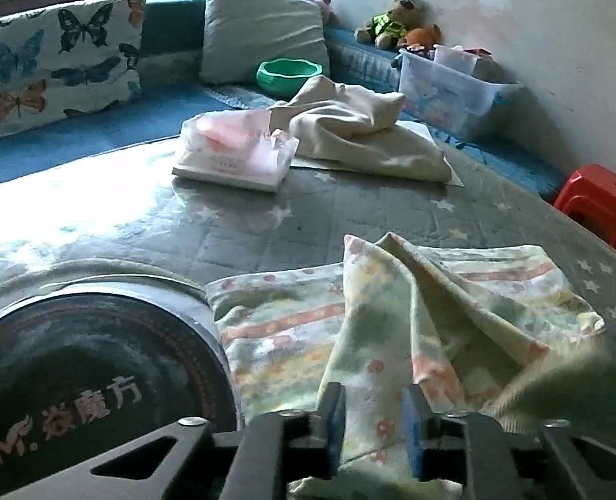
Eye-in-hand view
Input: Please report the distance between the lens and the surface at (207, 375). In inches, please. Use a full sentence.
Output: Looking through the camera, the surface at (207, 375) is about 11.4 inches away.
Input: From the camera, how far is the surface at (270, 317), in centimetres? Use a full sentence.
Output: The range from the camera to the surface at (270, 317) is 33.1 centimetres.
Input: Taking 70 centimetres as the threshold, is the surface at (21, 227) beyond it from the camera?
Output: no
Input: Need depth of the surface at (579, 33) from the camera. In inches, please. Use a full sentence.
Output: The surface at (579, 33) is at a depth of 52.0 inches.
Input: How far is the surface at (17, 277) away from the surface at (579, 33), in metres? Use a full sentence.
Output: The direct distance between the surface at (17, 277) and the surface at (579, 33) works out to 1.779 metres.
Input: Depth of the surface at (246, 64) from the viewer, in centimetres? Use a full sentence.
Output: From the viewpoint of this photo, the surface at (246, 64) is 180.7 centimetres away.
